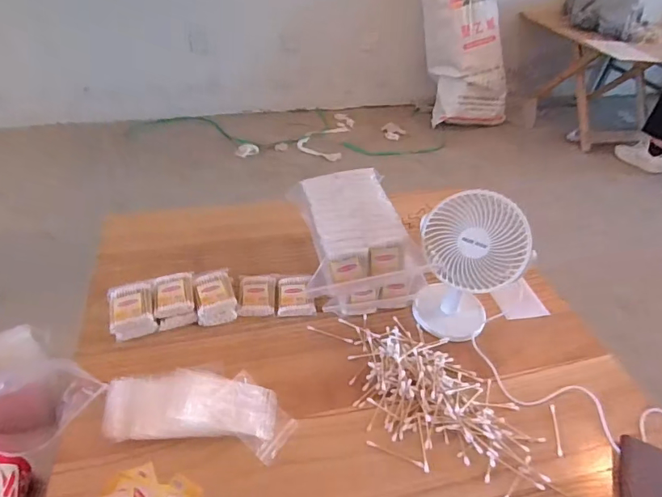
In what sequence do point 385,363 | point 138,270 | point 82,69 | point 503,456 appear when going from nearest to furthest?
1. point 503,456
2. point 385,363
3. point 138,270
4. point 82,69

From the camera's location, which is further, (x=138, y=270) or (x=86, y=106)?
(x=86, y=106)

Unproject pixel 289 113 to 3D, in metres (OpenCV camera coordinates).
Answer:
(-0.223, -0.726, 2.421)

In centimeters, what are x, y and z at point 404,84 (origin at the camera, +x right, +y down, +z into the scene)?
(41.3, -92.0, 253.7)

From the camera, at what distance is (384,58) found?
2457mm

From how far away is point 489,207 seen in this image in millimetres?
602

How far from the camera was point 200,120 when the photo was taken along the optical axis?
230.7 cm

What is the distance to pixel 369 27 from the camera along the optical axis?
2368mm

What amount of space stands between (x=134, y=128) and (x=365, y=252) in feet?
6.475

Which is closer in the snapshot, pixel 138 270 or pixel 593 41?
pixel 138 270

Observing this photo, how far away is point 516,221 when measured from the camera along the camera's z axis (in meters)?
0.593

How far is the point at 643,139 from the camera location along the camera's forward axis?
240.0 cm

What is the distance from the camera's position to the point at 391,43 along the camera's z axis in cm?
241.9

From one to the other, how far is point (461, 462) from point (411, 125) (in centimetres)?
214.7

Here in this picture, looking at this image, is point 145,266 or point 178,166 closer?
point 145,266

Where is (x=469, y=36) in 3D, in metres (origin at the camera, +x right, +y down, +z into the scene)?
(0.687, -1.055, 2.250)

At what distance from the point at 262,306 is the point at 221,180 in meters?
1.351

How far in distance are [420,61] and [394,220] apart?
2075mm

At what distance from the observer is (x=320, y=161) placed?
2.124 m

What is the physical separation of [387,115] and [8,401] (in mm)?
2245

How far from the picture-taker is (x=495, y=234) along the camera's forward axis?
0.605 m

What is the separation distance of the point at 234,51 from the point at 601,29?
1.899 meters

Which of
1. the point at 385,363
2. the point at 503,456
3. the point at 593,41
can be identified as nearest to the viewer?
the point at 503,456
